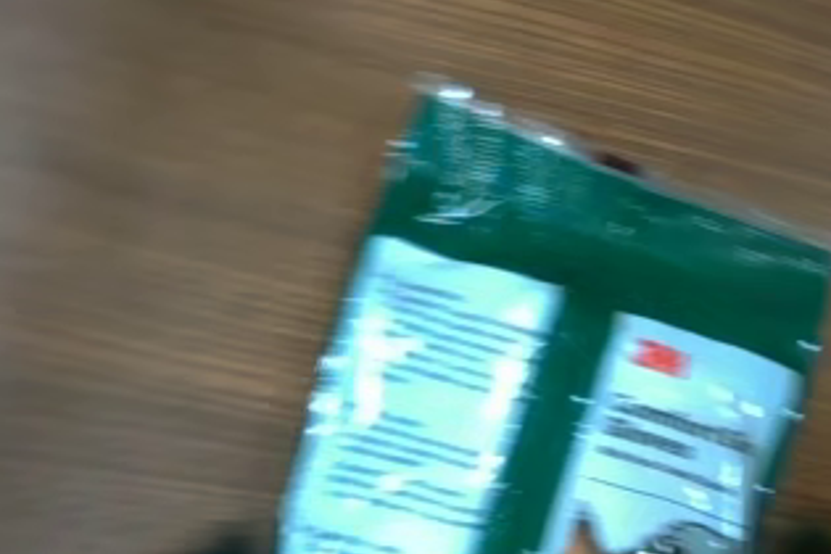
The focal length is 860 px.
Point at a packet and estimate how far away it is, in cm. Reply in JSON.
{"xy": [565, 368], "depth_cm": 23.4}
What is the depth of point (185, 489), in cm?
22.4
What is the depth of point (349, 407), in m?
0.222
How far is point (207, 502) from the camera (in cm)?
22.5
